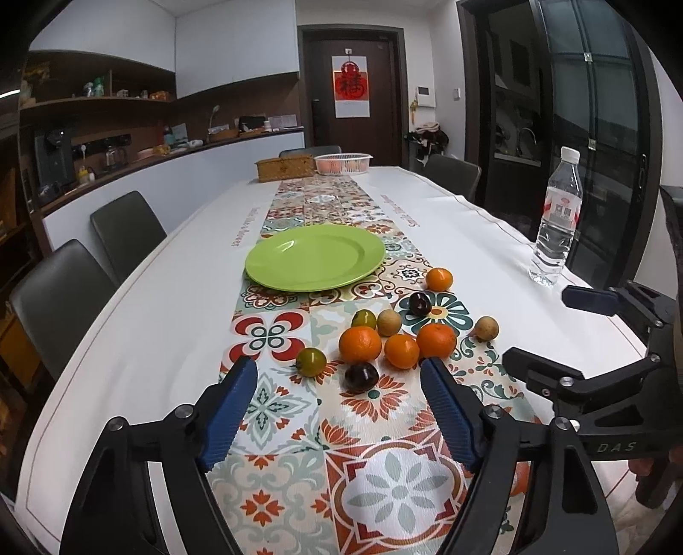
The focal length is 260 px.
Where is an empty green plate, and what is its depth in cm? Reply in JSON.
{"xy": [314, 256], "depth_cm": 41.9}
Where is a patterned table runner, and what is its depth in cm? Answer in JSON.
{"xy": [273, 427], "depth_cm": 19.1}
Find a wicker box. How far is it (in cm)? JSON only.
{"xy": [284, 167], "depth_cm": 104.7}
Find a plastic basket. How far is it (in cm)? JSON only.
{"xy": [342, 163], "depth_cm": 103.0}
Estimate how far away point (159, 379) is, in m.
0.228
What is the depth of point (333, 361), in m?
0.249
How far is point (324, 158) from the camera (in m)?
1.153
